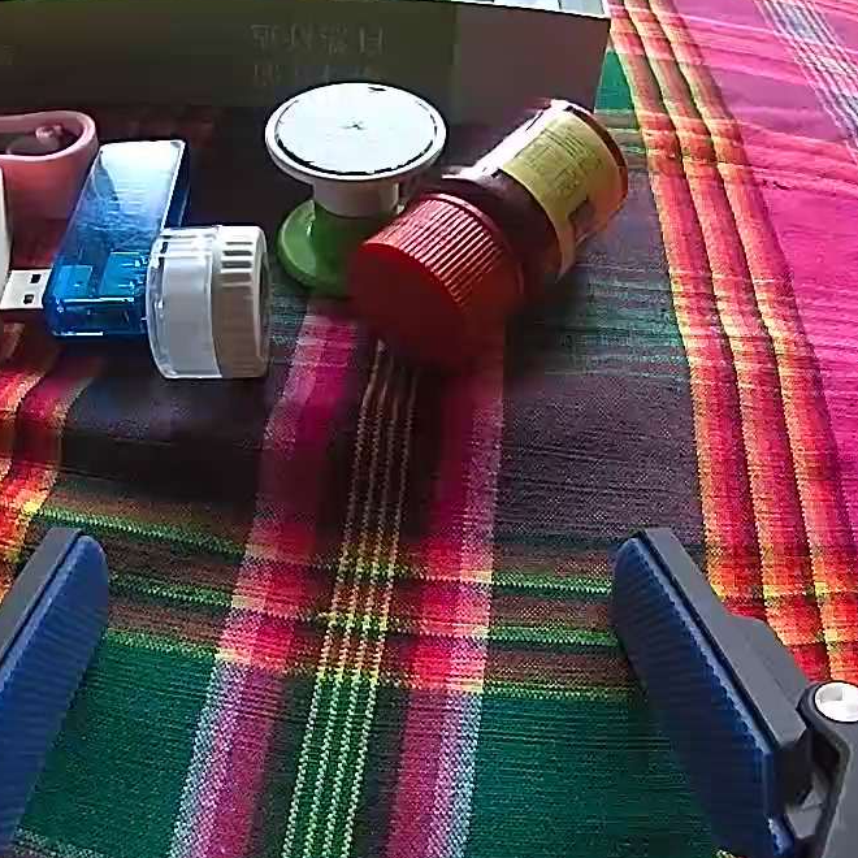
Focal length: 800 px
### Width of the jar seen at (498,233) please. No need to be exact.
3 cm

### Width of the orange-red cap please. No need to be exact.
3 cm

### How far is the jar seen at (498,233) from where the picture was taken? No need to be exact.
14 cm

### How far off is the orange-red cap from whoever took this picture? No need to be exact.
13 cm

